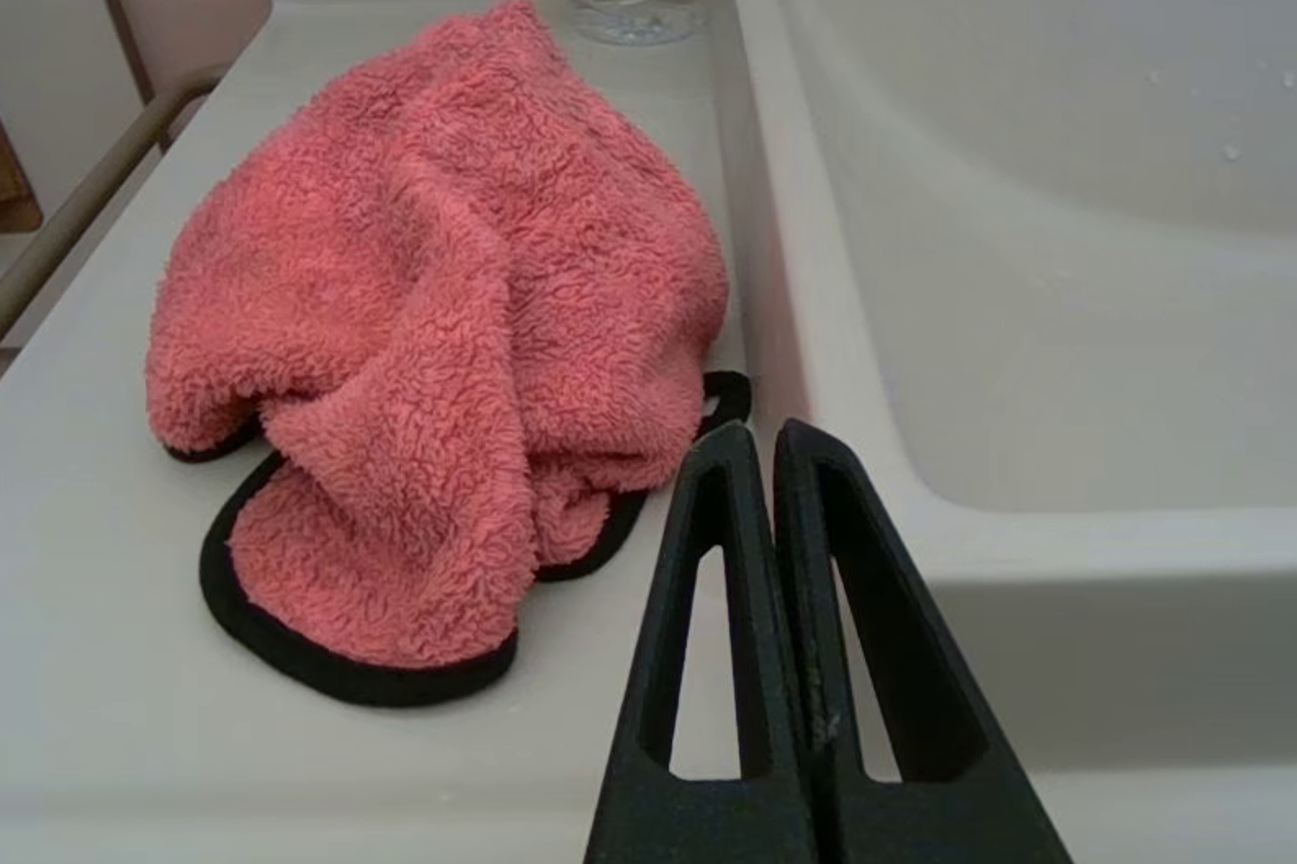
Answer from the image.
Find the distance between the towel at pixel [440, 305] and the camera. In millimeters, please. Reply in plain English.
The towel at pixel [440, 305] lies at roughly 214 millimeters from the camera.
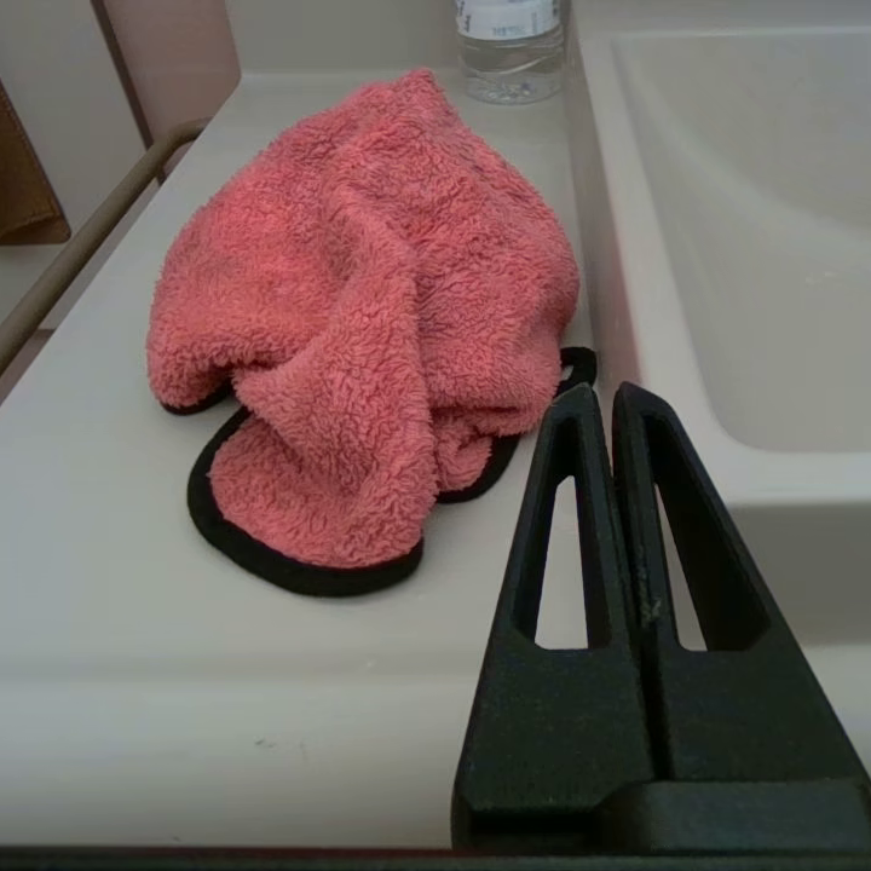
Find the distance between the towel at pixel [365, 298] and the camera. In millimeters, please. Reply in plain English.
The towel at pixel [365, 298] lies at roughly 212 millimeters from the camera.
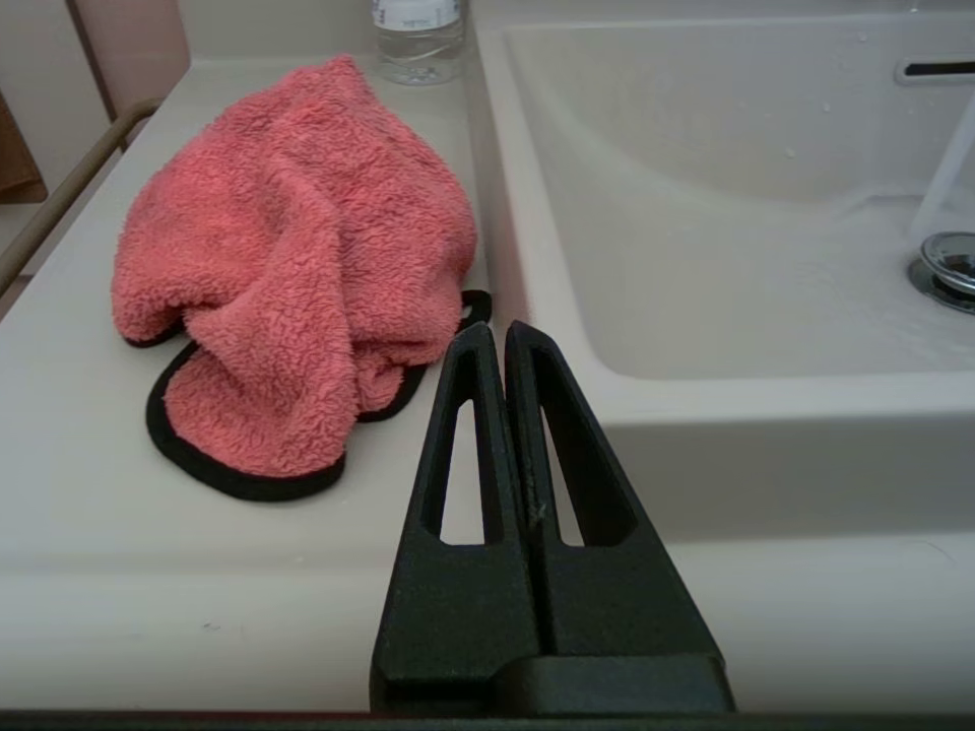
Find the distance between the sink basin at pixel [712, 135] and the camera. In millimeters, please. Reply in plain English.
The sink basin at pixel [712, 135] lies at roughly 453 millimeters from the camera.
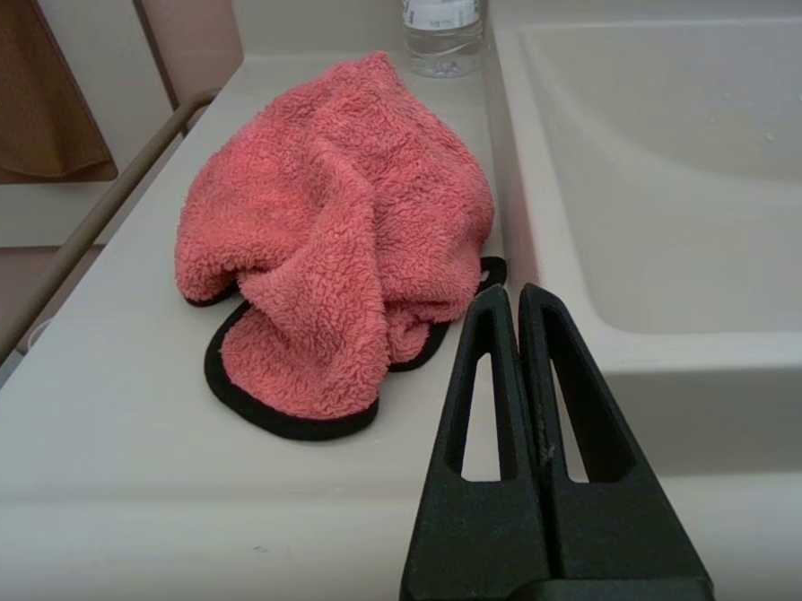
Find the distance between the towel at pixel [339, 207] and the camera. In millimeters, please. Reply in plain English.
The towel at pixel [339, 207] lies at roughly 215 millimeters from the camera.
